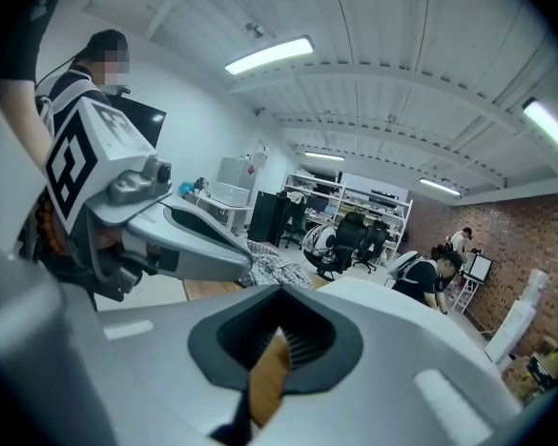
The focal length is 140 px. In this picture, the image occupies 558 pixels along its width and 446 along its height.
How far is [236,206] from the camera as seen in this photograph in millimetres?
1803

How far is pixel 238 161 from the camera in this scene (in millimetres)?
2260

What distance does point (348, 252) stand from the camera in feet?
5.237

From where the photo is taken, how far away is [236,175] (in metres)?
2.296

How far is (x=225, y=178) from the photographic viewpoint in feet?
7.835

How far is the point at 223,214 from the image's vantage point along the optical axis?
1844 mm

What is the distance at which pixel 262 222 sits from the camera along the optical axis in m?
2.064
